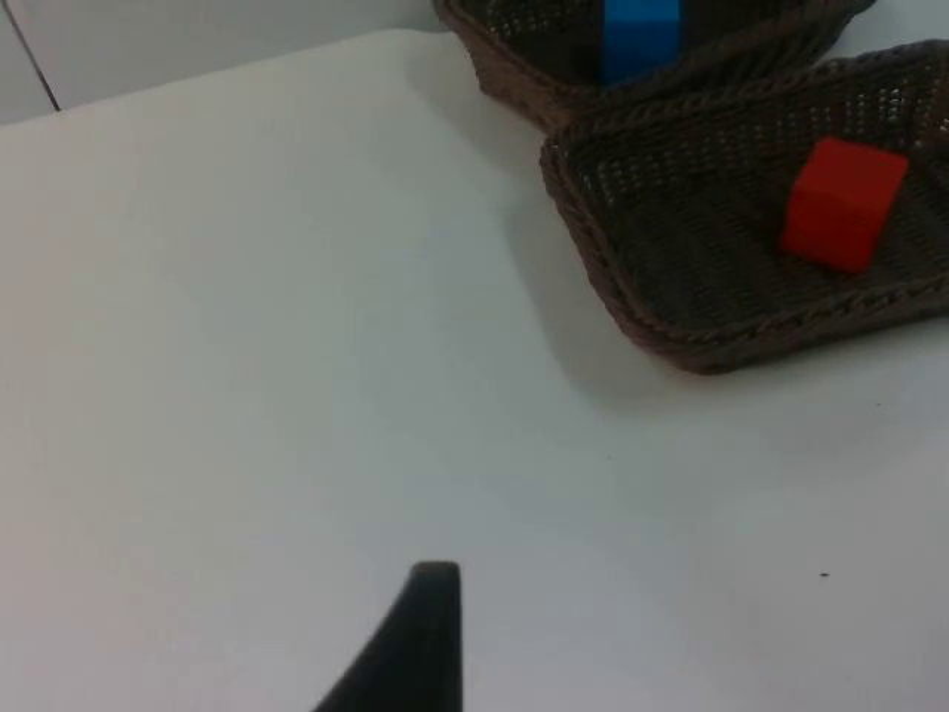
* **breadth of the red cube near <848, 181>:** 5.0 cm
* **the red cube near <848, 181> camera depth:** 49.8 cm
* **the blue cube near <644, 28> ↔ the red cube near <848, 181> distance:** 18.7 cm
